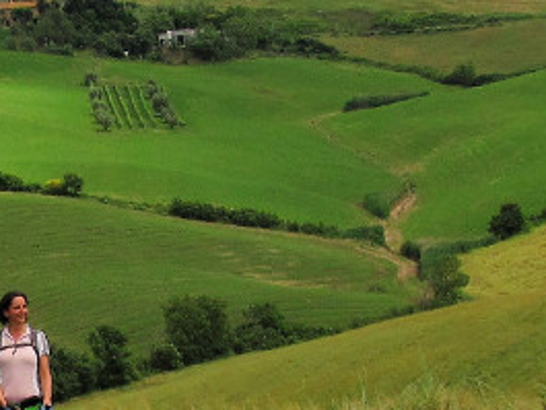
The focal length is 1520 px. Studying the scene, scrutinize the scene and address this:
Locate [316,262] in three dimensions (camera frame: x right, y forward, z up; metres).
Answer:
(1.83, 71.03, -2.65)

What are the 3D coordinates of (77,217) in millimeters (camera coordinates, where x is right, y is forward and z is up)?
(-9955, 77338, -600)

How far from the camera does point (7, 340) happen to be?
33.3 feet

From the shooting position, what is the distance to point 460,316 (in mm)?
33691

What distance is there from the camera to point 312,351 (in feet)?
123

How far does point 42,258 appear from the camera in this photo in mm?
70777

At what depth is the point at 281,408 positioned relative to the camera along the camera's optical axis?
38.2ft

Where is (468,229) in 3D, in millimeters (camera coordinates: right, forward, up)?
(9469, 79297, -1289)

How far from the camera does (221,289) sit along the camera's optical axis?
2530 inches

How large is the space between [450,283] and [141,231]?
19886 millimetres

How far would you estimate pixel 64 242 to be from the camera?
7307 cm

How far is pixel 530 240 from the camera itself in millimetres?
73890

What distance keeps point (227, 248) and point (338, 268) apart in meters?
5.74

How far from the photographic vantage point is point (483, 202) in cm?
8309

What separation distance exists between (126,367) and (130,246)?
66.3 ft
